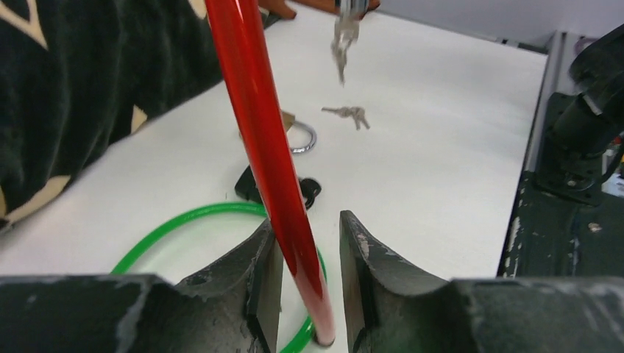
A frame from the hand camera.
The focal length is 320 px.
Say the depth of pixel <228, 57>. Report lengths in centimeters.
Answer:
I'd say 7.5 cm.
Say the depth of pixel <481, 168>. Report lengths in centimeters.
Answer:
I'd say 40.8 cm.
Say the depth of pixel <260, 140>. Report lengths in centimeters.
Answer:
I'd say 8.5 cm.
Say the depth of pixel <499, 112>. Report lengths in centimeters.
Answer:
I'd say 47.0 cm.
